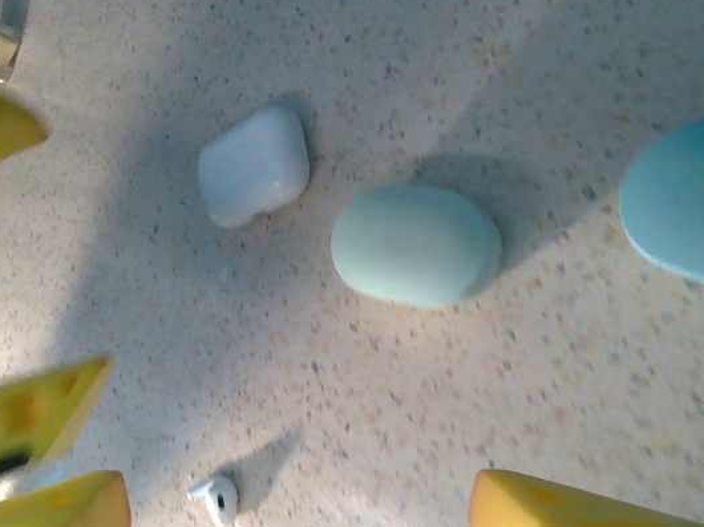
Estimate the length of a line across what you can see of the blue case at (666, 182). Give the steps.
Physical size ~ 3.6 cm
Edge pixels: (666, 132), (666, 270)
Size in the image = 270 - 132 = 138 px
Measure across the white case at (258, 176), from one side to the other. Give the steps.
Physical size ~ 4.3 cm
Edge pixels: (235, 126), (274, 209)
Size in the image = sqrt((274 - 235)**2 + (209 - 126)**2) = 92 px
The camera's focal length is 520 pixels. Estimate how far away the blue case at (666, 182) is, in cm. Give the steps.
Depth = focal length * physical size / size in the image = 520 * 3.6 / 138 = 13.6 cm
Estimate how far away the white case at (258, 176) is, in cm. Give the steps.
Depth = focal length * physical size / size in the image = 520 * 4.3 / 92 = 24.3 cm
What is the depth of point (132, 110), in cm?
32.3
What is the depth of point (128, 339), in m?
0.318
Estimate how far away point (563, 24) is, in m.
0.172
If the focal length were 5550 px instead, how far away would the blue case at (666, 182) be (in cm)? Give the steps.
Depth = focal length * physical size / size in the image = 5550 * 3.6 / 138 = 144.8 cm
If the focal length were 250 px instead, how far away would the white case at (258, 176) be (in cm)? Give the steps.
Depth = focal length * physical size / size in the image = 250 * 4.3 / 92 = 11.7 cm
